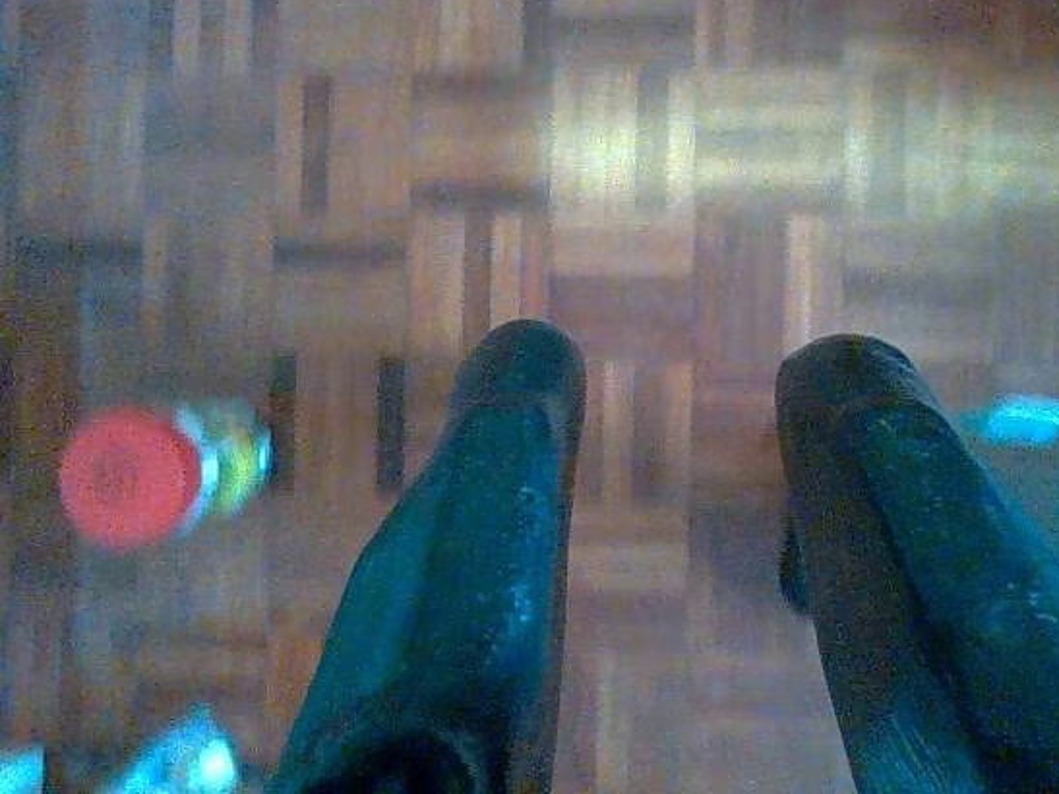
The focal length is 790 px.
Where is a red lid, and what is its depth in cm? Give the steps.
Pixel: (130, 469)
Edges: (96, 541), (159, 415)
Size in the image = sqrt((159 - 96)^2 + (541 - 415)^2) = 141 px
Physical size ≈ 9.4 cm
Distance = focal length * physical size / size in the image = 790 * 9.4 / 141 = 52.7 cm
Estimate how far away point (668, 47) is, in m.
0.667
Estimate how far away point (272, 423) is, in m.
0.682
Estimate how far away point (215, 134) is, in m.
0.690
